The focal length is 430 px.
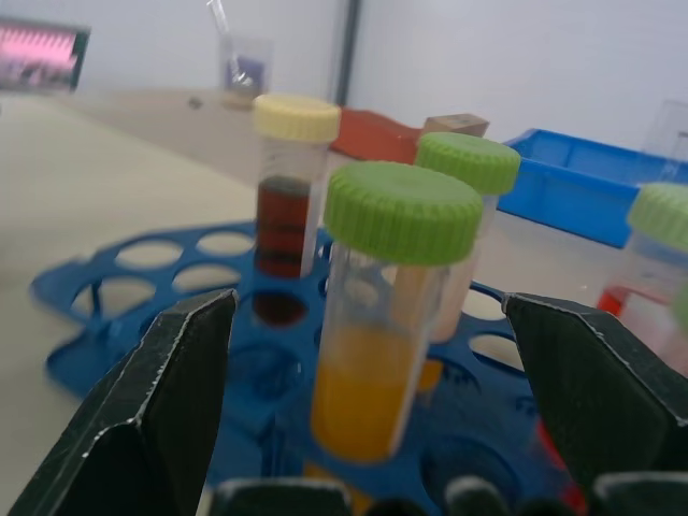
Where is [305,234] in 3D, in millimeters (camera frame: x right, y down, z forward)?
(-14, -10, 192)

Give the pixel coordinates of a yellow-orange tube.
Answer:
[393, 312]

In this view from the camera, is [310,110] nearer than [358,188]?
No

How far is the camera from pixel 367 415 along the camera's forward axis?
0.11m

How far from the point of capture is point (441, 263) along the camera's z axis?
0.311 ft

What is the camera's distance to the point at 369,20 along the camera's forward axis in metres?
0.85

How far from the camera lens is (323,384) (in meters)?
0.12

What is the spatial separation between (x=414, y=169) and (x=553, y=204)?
33.7cm

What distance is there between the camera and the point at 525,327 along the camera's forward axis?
91mm

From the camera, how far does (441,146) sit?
0.14 metres

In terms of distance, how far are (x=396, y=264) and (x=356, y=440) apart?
0.06 m

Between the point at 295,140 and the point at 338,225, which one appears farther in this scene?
the point at 295,140

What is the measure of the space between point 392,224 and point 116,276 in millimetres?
144

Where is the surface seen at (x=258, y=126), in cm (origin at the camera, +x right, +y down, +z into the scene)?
(-3.2, -5.2, 16.9)

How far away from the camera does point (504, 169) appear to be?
0.455 ft

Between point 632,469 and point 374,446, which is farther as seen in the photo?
point 374,446

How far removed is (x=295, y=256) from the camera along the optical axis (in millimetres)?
194

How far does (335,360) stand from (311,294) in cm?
8.1
